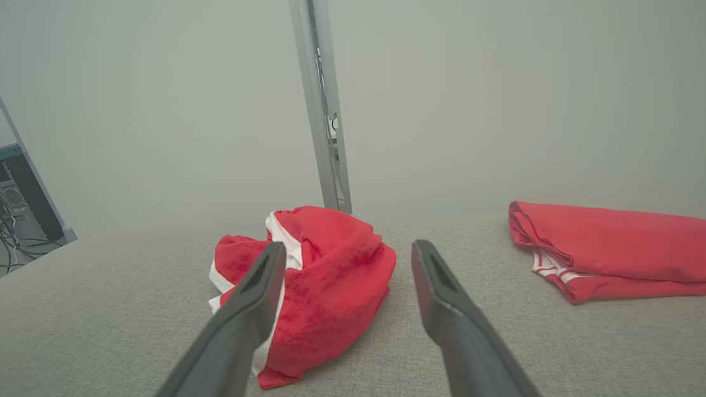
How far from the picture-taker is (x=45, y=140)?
92.4 cm

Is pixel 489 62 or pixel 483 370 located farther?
pixel 489 62

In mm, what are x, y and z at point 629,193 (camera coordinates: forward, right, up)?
(686, 608, 10)

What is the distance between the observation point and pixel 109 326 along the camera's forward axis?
31.2cm

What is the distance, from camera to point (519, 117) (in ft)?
2.21

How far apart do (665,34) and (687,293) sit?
21.96 inches

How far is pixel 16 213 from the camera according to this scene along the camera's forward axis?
4.040ft

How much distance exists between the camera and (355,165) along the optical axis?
2.613 feet

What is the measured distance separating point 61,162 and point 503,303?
1278 millimetres

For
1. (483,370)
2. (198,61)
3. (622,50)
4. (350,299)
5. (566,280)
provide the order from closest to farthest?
(483,370) → (350,299) → (566,280) → (622,50) → (198,61)

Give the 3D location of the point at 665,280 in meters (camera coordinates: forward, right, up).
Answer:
(0.286, 0.290, -0.077)

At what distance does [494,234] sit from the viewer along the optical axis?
419 mm

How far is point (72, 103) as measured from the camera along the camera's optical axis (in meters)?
0.85

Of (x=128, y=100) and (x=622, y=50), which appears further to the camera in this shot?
(x=128, y=100)

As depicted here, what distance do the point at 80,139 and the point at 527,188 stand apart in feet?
4.10

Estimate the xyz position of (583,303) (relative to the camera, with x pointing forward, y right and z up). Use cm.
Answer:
(28.1, 20.6, -9.4)

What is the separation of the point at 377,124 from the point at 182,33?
1.688 ft

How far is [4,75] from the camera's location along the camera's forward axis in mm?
856

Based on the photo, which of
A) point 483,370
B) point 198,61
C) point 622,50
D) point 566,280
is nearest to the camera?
point 483,370

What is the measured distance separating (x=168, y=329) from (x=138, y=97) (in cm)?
75.9

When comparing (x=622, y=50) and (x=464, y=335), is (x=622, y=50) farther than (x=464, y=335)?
Yes

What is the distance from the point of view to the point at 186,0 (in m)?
0.69

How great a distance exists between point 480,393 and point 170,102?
94.1 cm
